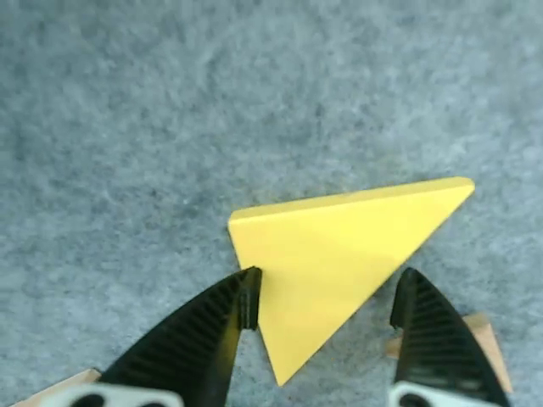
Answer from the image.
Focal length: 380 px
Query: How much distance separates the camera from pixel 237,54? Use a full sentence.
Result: From the lens, pixel 237,54 is about 9.7 centimetres away.
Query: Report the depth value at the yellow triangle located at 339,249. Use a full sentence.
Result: The distance between the lens and the yellow triangle located at 339,249 is 10.7 centimetres.
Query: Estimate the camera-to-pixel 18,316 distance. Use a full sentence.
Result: Along the camera's viewing axis, pixel 18,316 is 13.4 centimetres out.
